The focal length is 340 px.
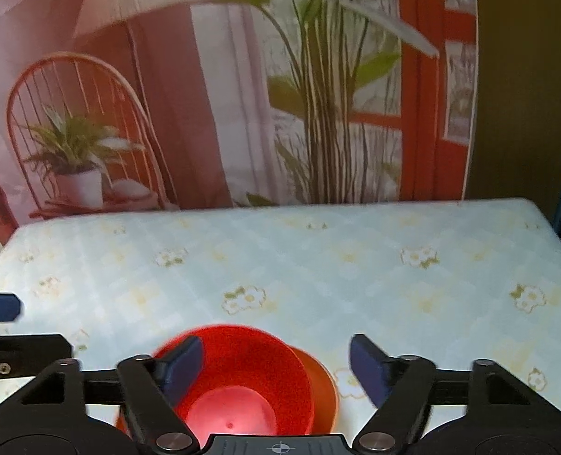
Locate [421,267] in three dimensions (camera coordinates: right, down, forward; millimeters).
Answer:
(162, 44, 370)

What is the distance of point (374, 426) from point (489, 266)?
376 millimetres

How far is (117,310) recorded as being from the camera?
0.374m

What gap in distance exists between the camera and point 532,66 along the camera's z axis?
39.1 centimetres

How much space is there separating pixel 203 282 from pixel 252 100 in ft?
0.933

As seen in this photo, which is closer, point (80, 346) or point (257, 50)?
point (80, 346)

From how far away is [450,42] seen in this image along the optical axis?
381 millimetres

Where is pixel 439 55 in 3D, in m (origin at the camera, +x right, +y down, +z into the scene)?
(0.218, -0.243, 0.397)

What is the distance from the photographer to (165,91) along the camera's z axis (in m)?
0.510

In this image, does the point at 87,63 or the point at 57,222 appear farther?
the point at 57,222

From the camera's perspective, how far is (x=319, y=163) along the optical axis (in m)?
0.541

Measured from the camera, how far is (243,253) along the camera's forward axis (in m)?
0.436

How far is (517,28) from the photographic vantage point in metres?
0.359

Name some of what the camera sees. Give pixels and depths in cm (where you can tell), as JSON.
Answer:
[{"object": "floral tablecloth", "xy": [339, 269], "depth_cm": 38.8}, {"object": "red bowls", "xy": [242, 380], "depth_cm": 24.4}, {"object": "orange plate", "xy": [323, 391]}]

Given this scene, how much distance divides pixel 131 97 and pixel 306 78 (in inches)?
11.69

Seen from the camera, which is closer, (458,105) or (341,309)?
(341,309)

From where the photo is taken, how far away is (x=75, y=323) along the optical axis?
0.363 metres

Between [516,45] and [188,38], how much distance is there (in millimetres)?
494
